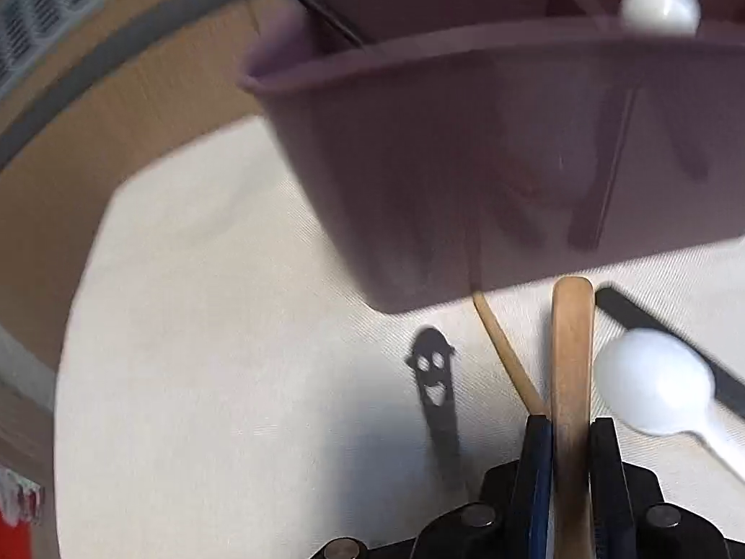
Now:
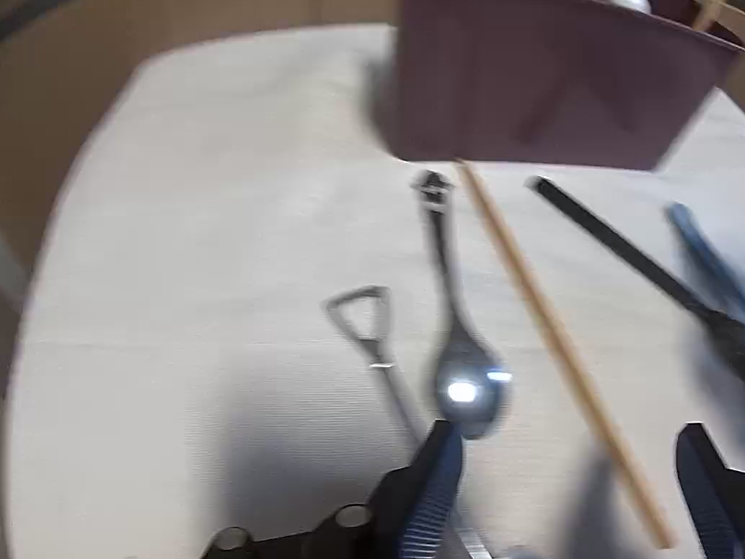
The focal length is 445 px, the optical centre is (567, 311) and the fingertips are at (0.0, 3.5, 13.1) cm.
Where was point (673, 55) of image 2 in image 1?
out of view
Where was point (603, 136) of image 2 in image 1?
[673, 205]
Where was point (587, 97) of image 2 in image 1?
[639, 161]
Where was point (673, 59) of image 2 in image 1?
out of view
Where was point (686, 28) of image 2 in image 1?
out of view
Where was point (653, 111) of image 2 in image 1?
[742, 160]
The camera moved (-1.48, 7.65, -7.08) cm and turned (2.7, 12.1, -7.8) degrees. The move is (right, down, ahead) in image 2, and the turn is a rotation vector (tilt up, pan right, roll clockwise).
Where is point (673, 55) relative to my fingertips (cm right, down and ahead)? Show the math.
Match in image 1: out of view, so can't triangulate
Estimated depth ≈ 18.9 cm
Right of the camera ≈ 5.2 cm
Down from the camera ≈ -12.7 cm
Offset = (right, down, depth) - fingertips = (5.2, -12.7, 18.9) - (0.0, 3.5, 13.1) = (5.2, -16.2, 5.8) cm
Between the fingers? no
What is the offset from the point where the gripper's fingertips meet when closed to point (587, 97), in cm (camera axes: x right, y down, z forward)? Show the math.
Match in image 1: (639, 161)
Lens distortion: too large to triangulate
Estimated depth ≈ 20.3 cm
Right of the camera ≈ 1.0 cm
Down from the camera ≈ -10.7 cm
Offset = (right, down, depth) - fingertips = (1.0, -10.7, 20.3) - (0.0, 3.5, 13.1) = (1.0, -14.2, 7.2) cm
Between the fingers? no
